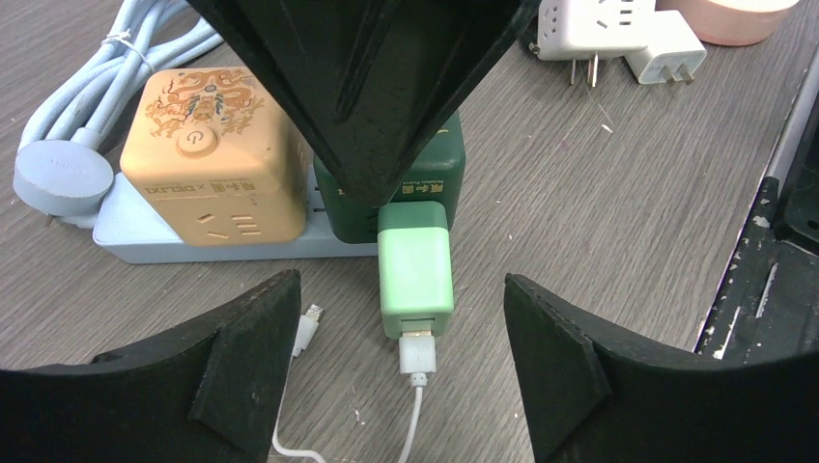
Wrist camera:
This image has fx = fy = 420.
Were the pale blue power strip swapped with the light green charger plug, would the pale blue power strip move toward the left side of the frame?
no
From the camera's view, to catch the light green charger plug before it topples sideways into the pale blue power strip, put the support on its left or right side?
left
